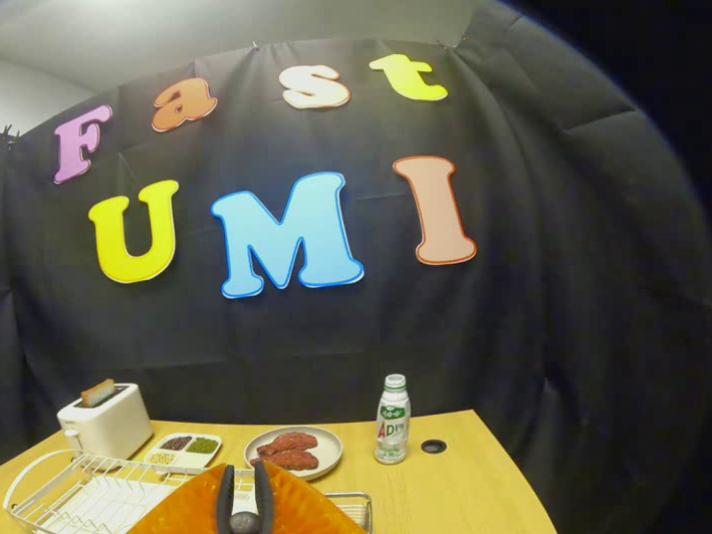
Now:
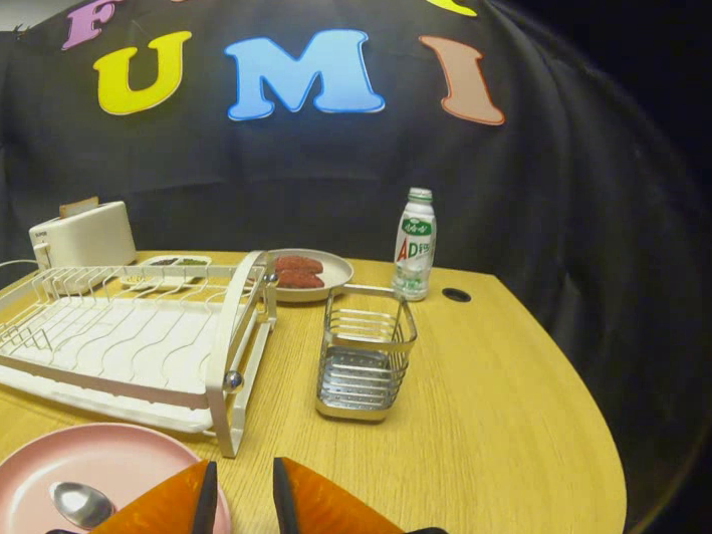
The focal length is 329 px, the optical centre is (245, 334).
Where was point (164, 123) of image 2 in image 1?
[164, 295]
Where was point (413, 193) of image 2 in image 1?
[388, 383]
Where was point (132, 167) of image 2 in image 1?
[139, 340]
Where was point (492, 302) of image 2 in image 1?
[466, 444]
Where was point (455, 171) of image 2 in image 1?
[431, 323]
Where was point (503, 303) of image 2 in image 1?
[476, 442]
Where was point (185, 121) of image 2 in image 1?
[183, 295]
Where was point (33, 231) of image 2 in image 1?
[62, 417]
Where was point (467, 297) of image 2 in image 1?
[443, 446]
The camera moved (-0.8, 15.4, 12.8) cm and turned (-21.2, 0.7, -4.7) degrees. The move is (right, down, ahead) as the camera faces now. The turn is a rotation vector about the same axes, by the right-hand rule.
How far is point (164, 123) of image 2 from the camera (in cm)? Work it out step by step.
Same point in image 1: (164, 295)
Lens distortion: too large to triangulate
Depth ≈ 61.5 cm
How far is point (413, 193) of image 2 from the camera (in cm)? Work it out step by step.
Same point in image 1: (388, 383)
Lens distortion: too large to triangulate
Depth ≈ 39.0 cm
